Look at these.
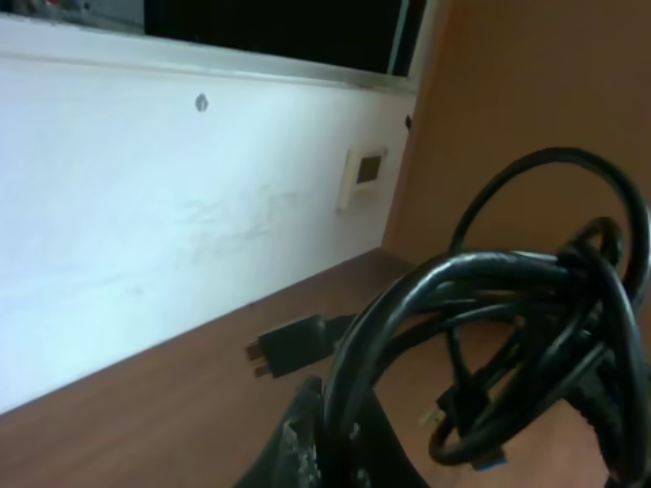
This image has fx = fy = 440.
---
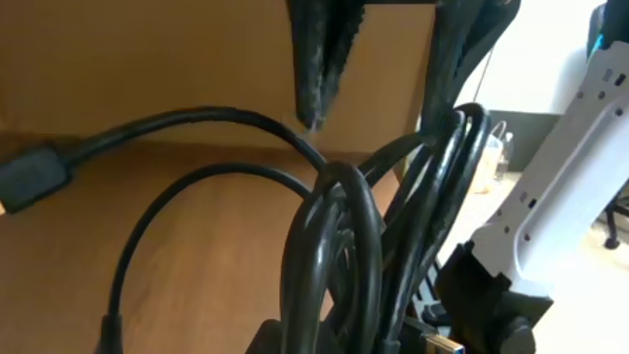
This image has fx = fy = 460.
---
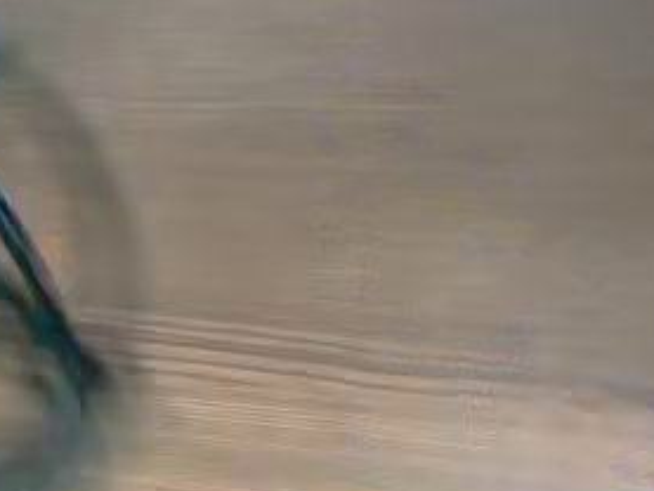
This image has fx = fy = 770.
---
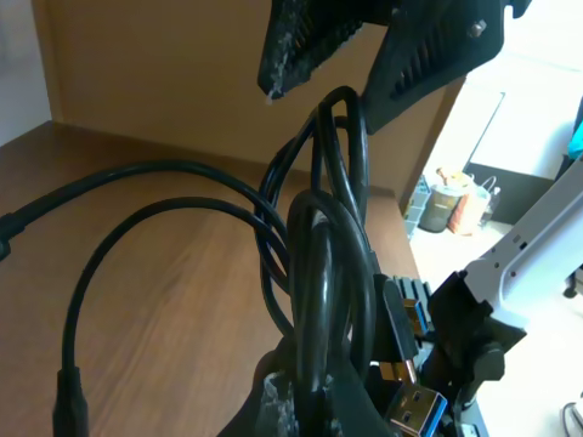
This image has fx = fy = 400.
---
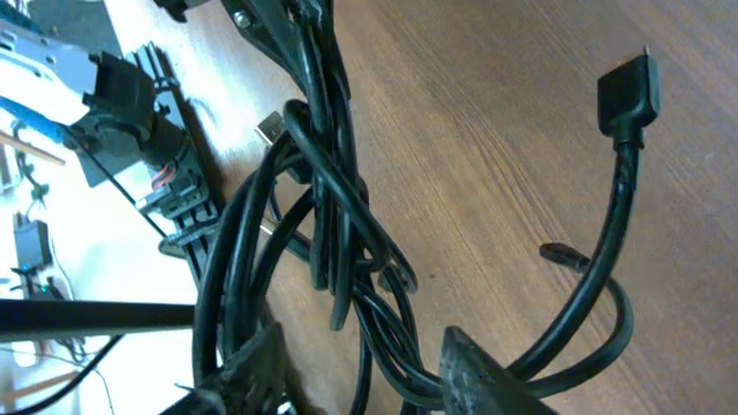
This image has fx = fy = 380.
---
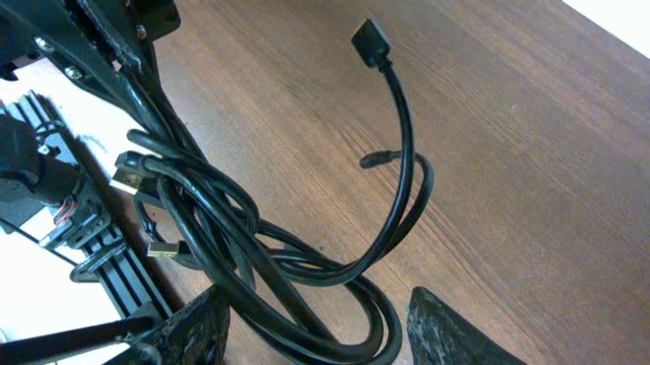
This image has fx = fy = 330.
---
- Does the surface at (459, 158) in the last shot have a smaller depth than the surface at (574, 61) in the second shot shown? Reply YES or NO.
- YES
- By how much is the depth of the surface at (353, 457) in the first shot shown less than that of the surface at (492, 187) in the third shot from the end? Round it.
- 251 centimetres
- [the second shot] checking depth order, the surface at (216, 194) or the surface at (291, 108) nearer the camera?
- the surface at (216, 194)
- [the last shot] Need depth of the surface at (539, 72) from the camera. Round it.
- 49 centimetres
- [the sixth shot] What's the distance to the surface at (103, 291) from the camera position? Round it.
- 47 centimetres
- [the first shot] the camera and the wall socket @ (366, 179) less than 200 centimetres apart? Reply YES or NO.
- YES
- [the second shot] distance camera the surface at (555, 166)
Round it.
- 35 centimetres
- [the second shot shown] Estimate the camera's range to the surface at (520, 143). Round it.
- 275 centimetres
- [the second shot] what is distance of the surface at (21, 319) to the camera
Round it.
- 50 centimetres
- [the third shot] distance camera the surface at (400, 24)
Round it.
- 53 centimetres
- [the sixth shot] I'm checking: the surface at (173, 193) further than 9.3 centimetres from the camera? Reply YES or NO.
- YES
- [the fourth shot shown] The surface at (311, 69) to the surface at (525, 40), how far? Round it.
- 250 centimetres
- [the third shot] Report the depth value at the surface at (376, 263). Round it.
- 48 centimetres
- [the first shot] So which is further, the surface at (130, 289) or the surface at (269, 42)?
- the surface at (269, 42)
